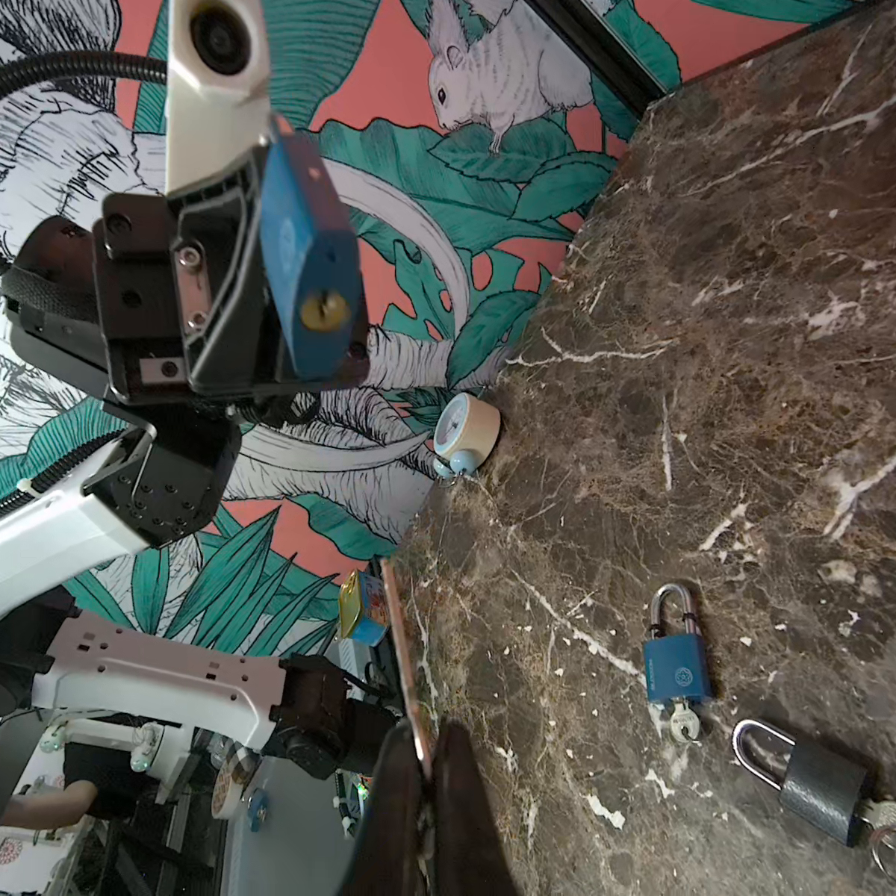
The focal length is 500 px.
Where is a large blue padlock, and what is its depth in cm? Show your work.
Pixel: (677, 679)
Endpoints: (666, 584), (680, 700)
Size in pixels = √((680 - 666)² + (700 - 584)²) = 117 px
Real size ≈ 7.2 cm
Depth = focal length × real size / size in pixels = 500 × 7.2 / 117 = 30.8 cm
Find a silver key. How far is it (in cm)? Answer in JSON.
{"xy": [886, 813], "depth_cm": 21.0}
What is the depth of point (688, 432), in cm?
38.4
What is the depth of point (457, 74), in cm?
63.1
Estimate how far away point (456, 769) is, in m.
0.076
